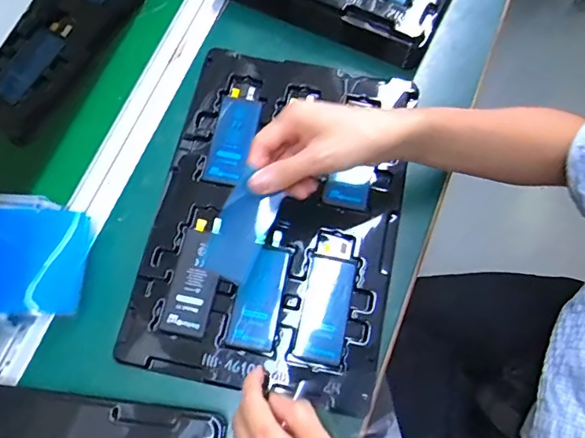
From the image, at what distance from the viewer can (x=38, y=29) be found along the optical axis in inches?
21.82

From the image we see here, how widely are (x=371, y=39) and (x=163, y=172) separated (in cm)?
25.6

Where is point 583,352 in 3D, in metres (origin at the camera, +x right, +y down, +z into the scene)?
(0.218, 0.100, 0.368)

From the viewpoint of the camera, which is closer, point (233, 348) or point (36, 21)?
point (233, 348)

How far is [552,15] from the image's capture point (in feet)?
4.43

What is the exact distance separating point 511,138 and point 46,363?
45.7 centimetres

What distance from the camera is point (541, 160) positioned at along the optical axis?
441 millimetres

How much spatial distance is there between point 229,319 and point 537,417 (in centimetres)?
26.6

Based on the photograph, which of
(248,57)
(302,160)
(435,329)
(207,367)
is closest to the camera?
(302,160)

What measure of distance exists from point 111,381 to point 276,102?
311 mm

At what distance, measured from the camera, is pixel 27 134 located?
0.53 metres

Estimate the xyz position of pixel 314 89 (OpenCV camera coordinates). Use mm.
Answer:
(22, -134, 512)

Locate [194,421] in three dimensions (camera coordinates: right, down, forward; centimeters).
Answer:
(-7.8, 16.2, 39.4)

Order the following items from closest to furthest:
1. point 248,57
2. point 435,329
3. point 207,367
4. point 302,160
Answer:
point 302,160
point 207,367
point 248,57
point 435,329

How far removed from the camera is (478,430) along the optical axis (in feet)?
1.74

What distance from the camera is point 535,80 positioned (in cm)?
143.7

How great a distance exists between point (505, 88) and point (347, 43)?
1.10 meters

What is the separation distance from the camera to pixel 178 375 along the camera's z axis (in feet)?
1.43

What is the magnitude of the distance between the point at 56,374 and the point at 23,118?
0.27m

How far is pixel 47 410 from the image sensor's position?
39.9 cm

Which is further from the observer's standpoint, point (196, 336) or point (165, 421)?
point (196, 336)

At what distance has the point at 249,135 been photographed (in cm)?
50.7
